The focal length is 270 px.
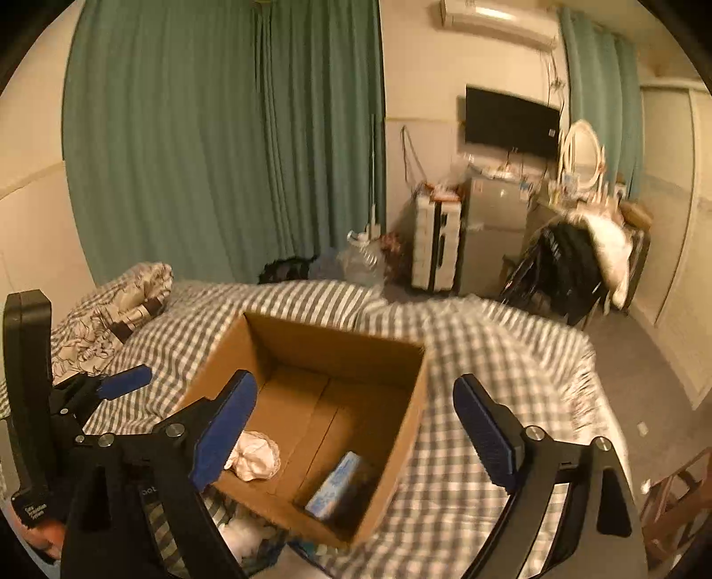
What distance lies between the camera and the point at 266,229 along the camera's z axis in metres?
2.083

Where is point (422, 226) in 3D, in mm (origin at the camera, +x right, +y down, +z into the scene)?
(394, -428, 1562)

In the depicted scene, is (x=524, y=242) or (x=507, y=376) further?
(x=524, y=242)

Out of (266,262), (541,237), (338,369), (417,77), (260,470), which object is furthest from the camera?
(266,262)

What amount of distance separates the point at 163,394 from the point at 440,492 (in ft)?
1.225

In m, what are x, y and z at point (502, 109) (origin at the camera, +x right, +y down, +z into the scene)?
(1.005, -1.294, 1.345)

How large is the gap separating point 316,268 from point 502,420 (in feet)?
5.810

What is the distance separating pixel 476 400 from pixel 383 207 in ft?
6.766

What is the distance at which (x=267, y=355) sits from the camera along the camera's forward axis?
0.361 meters

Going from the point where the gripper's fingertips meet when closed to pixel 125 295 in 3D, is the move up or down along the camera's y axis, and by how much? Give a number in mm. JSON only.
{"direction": "up", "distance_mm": 42}

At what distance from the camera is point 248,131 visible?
160.4 cm

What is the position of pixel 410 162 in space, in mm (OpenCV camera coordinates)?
(395, -975, 1771)

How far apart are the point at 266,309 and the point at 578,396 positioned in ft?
1.836

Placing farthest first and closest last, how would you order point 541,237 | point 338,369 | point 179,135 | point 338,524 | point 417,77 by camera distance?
point 417,77
point 179,135
point 541,237
point 338,369
point 338,524

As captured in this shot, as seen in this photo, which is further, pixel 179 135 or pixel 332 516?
pixel 179 135

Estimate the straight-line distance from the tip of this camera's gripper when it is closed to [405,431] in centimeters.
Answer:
10.1

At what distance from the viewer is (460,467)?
0.222 metres

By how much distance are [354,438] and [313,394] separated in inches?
3.22

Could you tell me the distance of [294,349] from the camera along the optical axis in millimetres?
327

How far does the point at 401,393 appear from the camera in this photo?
0.304 metres

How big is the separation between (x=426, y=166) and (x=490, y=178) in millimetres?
515

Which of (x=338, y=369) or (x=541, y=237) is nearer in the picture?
(x=338, y=369)

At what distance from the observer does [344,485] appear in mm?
230

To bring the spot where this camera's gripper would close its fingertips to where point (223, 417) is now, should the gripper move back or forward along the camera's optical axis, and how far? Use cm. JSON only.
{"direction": "back", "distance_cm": 5.1}

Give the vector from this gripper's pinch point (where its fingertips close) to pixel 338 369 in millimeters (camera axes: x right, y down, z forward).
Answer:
(-22, 49, 195)

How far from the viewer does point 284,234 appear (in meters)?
2.228

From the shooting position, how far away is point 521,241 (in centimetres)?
152.5
